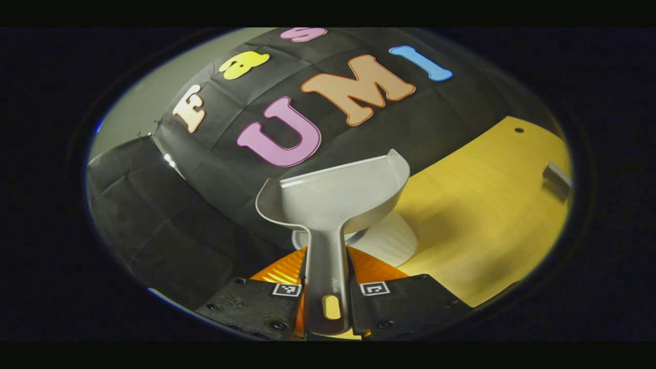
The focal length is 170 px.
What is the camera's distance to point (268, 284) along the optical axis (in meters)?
0.07

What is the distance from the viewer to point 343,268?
8.9cm

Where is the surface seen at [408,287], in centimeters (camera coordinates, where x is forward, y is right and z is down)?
(5.9, 4.0, 5.6)

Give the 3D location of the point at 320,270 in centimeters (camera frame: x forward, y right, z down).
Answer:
(9.7, -0.5, 6.3)

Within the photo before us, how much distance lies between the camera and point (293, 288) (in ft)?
0.21

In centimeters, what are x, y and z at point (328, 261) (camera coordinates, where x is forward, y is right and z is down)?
(10.4, 0.1, 5.9)

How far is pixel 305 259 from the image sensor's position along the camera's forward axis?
0.10m

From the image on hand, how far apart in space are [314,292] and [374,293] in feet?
0.13

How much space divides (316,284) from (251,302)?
4.6cm

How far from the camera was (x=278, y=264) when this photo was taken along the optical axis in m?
0.10

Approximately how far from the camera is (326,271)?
9.7 cm

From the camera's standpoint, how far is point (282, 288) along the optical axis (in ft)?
0.21

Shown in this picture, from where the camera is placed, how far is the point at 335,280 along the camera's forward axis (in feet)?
0.30

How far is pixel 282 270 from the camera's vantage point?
0.284 ft
